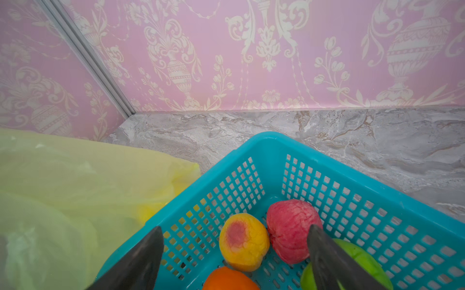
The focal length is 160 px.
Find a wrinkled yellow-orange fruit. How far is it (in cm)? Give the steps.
Pixel: (244, 240)
Endpoints: (221, 230), (265, 253)
Span in the image = √((265 - 221)² + (253 - 230)²) = 50 px
Actual span ≈ 6.0 cm
Distance from the camera = focal length · actual span / span in the image = 160 · 6.0 / 50 = 19.2 cm
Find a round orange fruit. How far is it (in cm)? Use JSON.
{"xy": [225, 279], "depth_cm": 16.8}
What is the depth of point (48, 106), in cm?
48.9
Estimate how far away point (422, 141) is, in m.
0.293
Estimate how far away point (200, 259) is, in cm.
23.0
